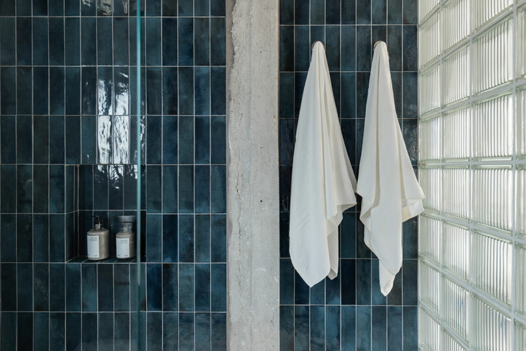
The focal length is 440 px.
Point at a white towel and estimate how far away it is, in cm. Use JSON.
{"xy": [386, 175], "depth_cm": 189.6}
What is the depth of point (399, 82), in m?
2.216
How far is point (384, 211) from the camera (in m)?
1.896
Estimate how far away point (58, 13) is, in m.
1.348
